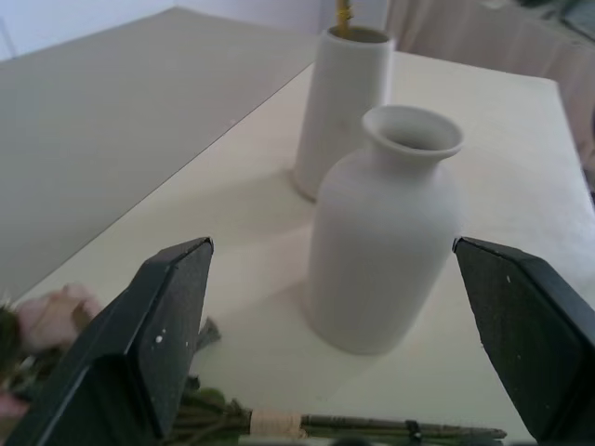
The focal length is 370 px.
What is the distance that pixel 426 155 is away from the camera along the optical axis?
15.5 cm

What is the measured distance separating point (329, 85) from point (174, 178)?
0.585ft

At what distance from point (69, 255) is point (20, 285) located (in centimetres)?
3.7

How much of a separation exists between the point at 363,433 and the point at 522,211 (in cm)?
27.8

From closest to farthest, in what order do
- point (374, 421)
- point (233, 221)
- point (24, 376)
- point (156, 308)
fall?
point (156, 308) → point (24, 376) → point (374, 421) → point (233, 221)

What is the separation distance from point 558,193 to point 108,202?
17.65 inches

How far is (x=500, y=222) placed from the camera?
0.340m

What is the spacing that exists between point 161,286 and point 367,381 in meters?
0.185

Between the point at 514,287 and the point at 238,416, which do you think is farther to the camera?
the point at 238,416

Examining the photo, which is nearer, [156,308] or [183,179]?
[156,308]

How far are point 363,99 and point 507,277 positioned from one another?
227mm

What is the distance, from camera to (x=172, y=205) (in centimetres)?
32.9

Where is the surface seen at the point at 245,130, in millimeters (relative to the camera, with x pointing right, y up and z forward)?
(-62, 112, 438)

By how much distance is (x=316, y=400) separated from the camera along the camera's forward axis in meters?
0.209

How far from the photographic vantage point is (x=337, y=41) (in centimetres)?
25.5

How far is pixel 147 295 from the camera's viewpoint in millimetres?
66

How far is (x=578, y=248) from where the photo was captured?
32.1 centimetres

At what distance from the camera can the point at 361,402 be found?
0.689ft

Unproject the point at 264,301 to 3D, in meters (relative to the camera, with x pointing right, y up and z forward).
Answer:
(-0.023, -0.054, 0.256)

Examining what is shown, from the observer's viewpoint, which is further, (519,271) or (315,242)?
(315,242)

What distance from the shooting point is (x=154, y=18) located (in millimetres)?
768

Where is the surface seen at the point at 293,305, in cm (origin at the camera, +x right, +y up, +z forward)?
(-0.3, -5.6, 25.5)

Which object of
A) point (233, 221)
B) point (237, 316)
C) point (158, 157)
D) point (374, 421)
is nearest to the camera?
point (374, 421)
